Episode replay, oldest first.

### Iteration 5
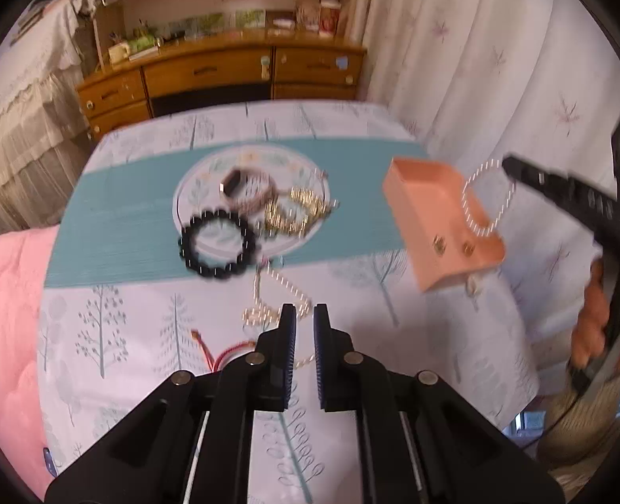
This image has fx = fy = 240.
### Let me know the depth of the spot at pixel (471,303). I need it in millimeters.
It's 255 mm away.

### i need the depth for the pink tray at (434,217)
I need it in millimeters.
Looks like 318 mm.

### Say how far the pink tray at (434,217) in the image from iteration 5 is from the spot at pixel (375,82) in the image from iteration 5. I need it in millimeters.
About 676 mm, straight-line.


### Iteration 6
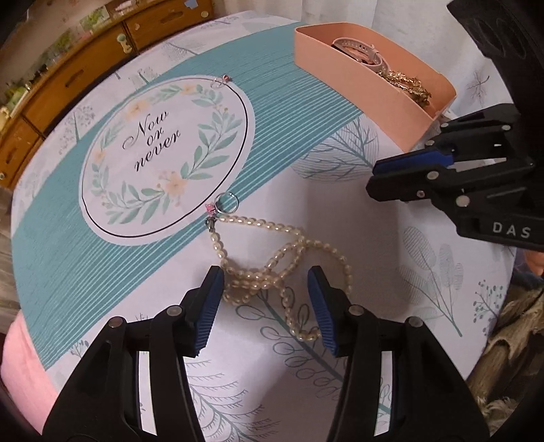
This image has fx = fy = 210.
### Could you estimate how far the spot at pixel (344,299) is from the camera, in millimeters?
The spot at pixel (344,299) sits about 85 mm away.

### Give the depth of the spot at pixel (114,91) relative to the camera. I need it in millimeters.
I'd say 217 mm.

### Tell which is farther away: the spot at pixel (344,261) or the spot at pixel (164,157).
I think the spot at pixel (164,157).

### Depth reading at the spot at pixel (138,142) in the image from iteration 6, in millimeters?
Looks like 173 mm.

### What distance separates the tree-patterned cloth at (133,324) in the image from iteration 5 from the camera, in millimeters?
Roughly 197 mm from the viewpoint.


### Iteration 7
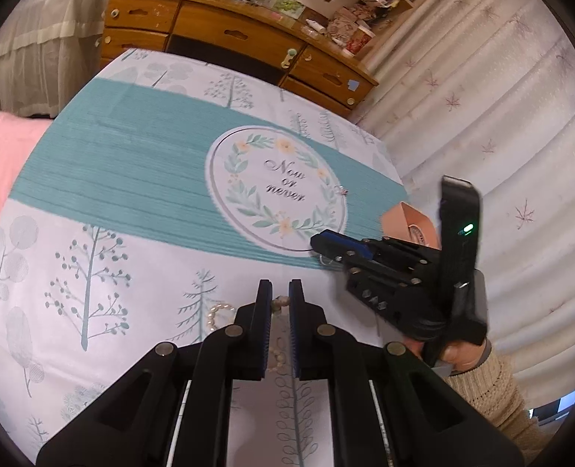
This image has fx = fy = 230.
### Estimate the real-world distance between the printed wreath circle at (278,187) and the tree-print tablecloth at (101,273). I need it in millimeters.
My estimate is 220 mm.


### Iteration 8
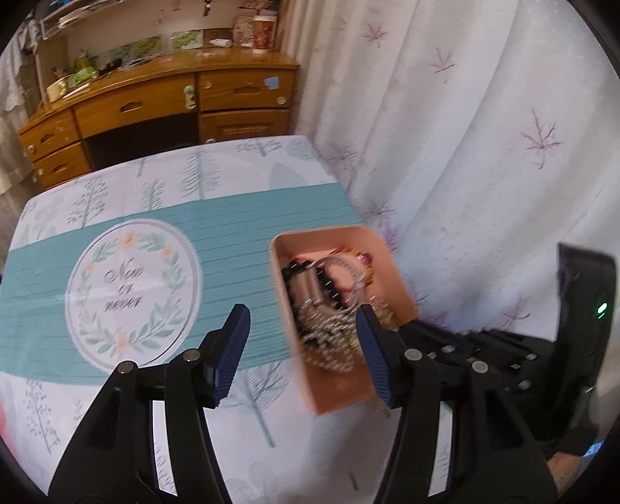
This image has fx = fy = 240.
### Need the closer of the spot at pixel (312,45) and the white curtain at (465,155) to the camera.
The white curtain at (465,155) is closer to the camera.

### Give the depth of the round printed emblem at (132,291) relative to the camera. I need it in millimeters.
Estimated at 222 mm.

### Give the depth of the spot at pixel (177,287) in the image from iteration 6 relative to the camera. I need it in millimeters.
Approximately 128 mm.

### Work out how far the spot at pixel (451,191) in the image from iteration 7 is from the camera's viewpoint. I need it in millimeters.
Depth: 109 mm.

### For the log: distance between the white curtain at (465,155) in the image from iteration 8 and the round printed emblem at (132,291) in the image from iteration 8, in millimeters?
Straight line: 462 mm.

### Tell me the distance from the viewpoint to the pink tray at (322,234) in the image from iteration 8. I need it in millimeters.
268 mm from the camera.

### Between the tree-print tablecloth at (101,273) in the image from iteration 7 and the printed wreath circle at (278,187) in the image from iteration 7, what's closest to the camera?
the tree-print tablecloth

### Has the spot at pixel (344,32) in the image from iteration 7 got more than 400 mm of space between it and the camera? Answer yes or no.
Yes

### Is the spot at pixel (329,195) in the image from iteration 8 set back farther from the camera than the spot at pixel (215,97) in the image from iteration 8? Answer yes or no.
No

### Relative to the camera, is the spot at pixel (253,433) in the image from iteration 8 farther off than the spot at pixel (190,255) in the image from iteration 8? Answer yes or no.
No

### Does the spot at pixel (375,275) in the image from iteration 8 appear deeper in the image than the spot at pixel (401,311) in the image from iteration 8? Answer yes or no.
Yes

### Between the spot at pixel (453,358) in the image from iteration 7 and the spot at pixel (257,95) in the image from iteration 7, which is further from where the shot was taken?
The more distant is the spot at pixel (257,95) in the image from iteration 7.

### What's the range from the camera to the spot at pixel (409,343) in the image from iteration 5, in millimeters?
Looks like 225 mm.

